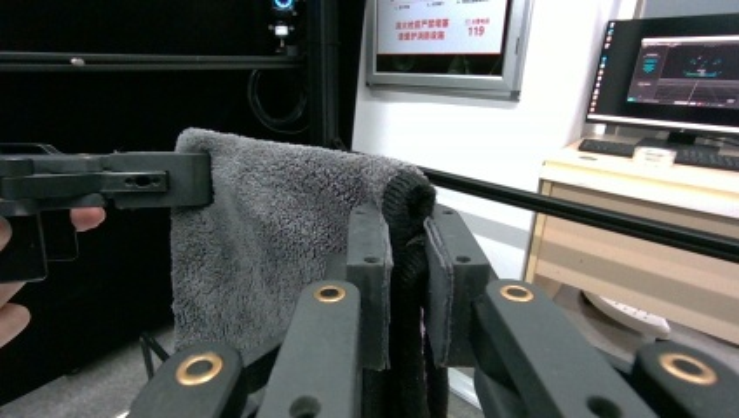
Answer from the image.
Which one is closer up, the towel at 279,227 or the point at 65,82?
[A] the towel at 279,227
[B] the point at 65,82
A
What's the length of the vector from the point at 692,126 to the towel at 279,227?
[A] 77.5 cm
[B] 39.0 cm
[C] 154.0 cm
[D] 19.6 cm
C
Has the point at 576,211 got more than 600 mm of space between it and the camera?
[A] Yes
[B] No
A
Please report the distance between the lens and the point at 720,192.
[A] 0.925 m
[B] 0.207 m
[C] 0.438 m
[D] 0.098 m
A
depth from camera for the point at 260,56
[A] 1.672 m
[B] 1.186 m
B
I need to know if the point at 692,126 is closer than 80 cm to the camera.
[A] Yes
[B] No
B
